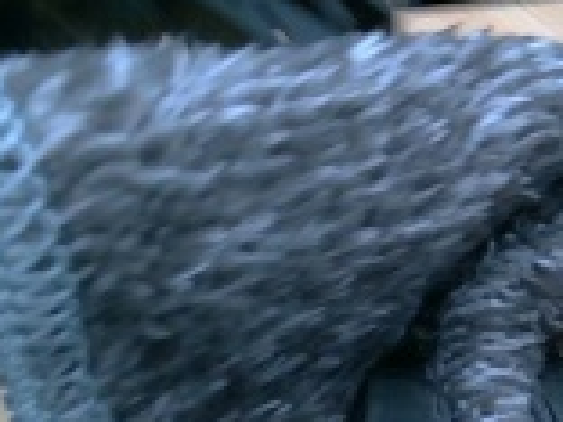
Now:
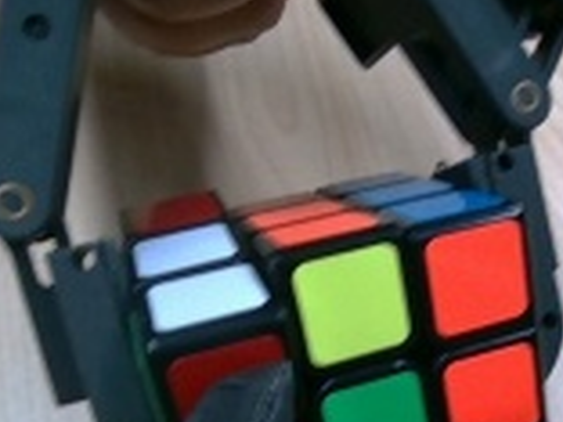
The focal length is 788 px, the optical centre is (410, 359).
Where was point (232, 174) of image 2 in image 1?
hidden
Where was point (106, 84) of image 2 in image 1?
out of view
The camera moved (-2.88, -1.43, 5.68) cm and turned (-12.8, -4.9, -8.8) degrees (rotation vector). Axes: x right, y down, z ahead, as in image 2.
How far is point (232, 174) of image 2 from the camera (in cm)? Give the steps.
Same point in image 1: hidden, so can't triangulate
Estimated depth ≈ 21.6 cm
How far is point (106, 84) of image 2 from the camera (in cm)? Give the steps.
Same point in image 1: out of view, so can't triangulate
Estimated depth ≈ 22.9 cm
